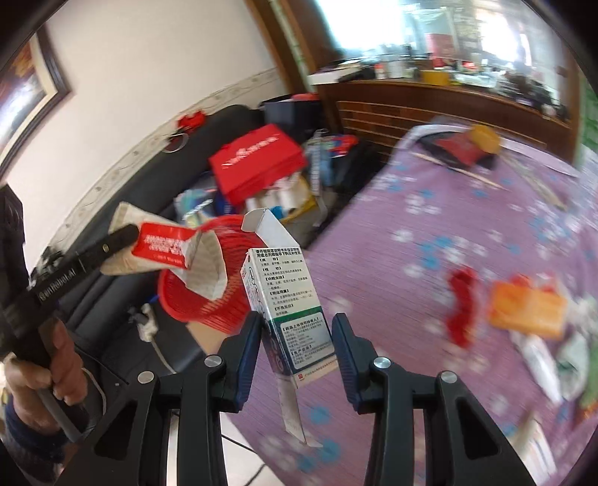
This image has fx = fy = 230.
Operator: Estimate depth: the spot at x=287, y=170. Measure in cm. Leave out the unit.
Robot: 86.2
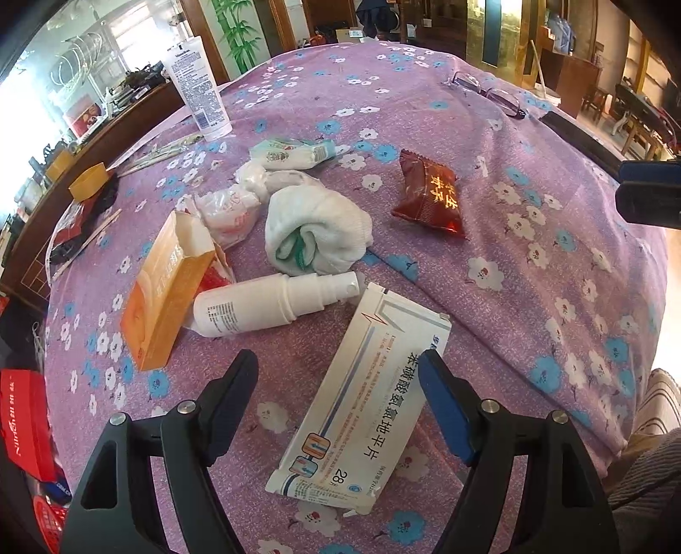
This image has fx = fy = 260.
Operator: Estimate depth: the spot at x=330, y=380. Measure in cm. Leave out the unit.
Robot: 12.2
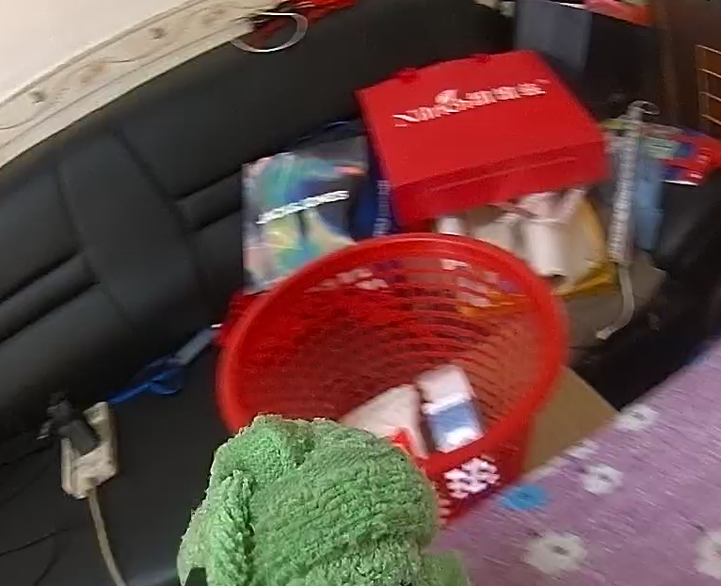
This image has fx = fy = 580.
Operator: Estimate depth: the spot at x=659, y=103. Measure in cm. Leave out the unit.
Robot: 115.2
